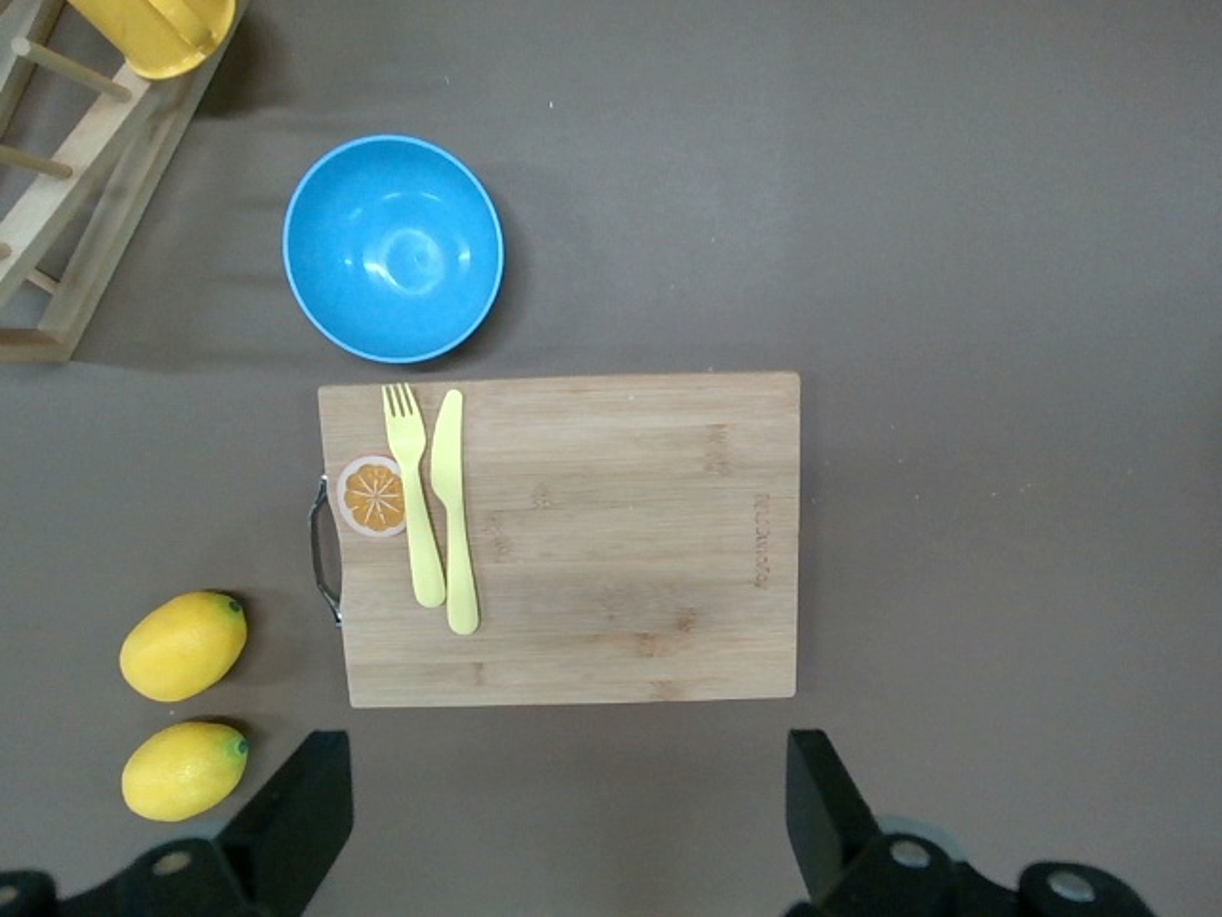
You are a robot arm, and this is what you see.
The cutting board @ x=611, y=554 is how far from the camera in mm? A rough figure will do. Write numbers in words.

Five hundred twenty-four millimetres

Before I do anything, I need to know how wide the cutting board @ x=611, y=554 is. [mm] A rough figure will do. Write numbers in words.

Three hundred twenty-four millimetres

